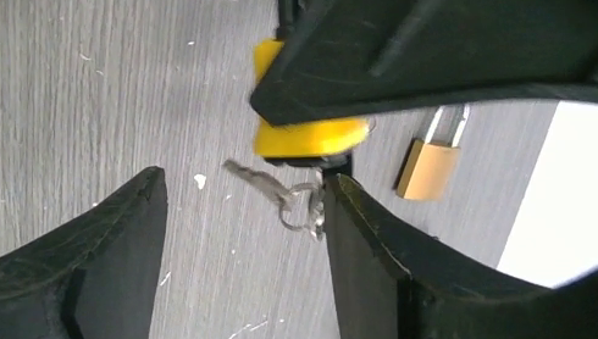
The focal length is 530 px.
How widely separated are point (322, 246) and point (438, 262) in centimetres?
34.1

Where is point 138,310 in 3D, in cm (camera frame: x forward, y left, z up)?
(11.5, 3.5, -3.1)

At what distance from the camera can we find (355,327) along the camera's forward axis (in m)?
0.110

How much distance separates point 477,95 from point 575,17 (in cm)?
2.5

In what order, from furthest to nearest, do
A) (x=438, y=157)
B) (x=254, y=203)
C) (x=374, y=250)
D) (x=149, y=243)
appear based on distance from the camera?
1. (x=438, y=157)
2. (x=254, y=203)
3. (x=149, y=243)
4. (x=374, y=250)

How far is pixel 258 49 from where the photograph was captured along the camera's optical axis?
0.520 feet

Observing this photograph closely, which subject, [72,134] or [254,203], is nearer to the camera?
[72,134]

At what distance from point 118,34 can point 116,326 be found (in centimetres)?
17.0

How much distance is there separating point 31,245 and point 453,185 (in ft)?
1.627

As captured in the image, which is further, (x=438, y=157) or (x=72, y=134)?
(x=438, y=157)

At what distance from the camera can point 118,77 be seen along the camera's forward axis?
0.791 ft

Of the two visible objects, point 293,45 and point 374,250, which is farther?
point 293,45

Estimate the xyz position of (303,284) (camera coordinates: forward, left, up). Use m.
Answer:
(0.428, -0.002, -0.090)

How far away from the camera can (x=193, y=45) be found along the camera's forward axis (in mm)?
262

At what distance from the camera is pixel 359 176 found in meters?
0.419

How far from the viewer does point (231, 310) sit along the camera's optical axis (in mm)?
377

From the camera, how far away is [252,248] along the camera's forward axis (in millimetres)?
364

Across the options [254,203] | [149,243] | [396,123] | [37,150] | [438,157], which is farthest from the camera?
[438,157]

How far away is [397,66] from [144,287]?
80 mm

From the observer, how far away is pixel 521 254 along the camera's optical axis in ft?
2.431

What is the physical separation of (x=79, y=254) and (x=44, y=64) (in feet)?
0.525

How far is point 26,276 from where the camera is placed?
0.240 ft

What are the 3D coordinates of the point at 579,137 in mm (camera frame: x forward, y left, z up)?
(666, -338, 41)
